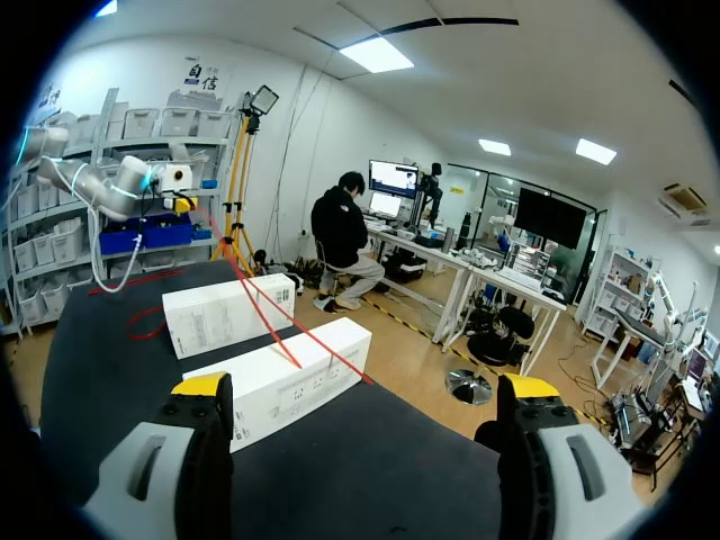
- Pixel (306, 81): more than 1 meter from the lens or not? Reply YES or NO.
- YES
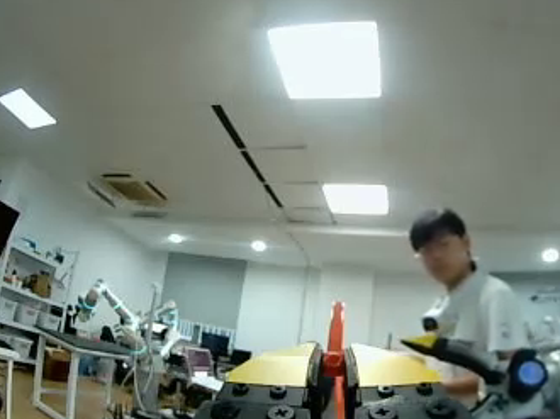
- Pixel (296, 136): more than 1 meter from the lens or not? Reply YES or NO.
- YES
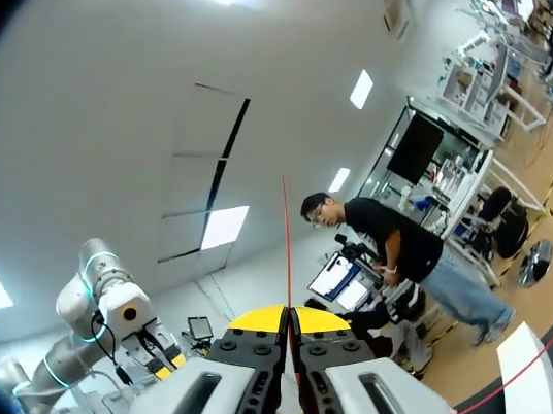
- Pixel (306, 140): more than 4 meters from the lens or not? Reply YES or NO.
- NO
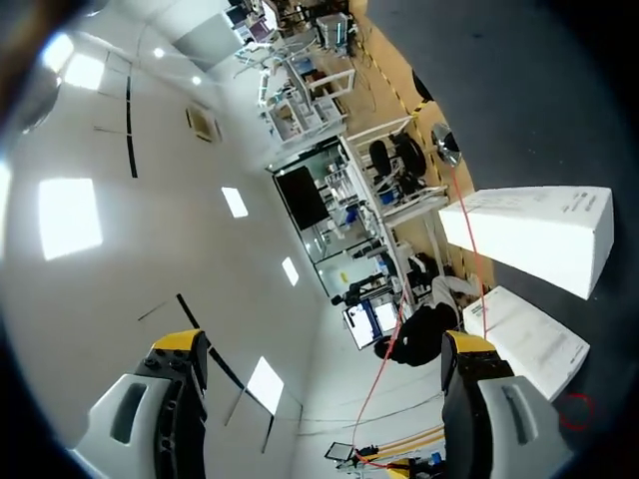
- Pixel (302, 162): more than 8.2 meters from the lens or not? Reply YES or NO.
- NO
